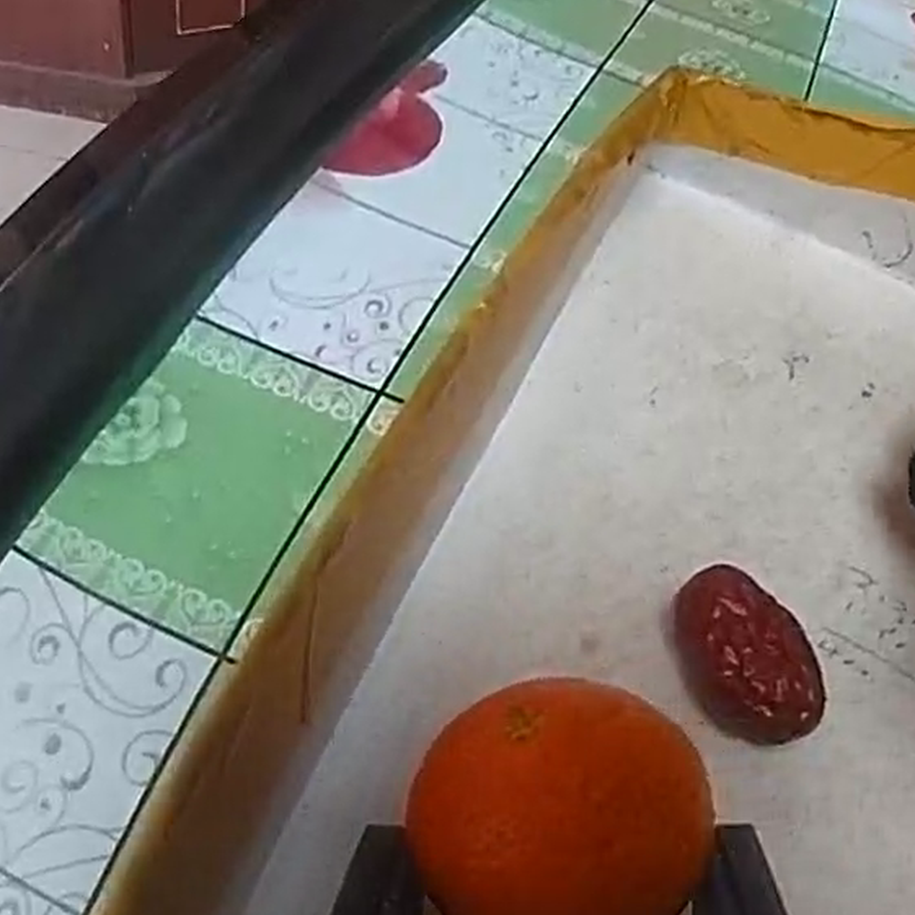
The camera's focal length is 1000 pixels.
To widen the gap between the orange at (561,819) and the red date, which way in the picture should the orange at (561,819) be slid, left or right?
left

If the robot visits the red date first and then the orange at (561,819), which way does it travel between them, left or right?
left

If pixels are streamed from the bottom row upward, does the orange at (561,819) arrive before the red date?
yes

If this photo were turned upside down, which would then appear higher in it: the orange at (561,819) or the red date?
the orange

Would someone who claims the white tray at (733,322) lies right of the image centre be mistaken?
no

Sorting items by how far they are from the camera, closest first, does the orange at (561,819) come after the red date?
no

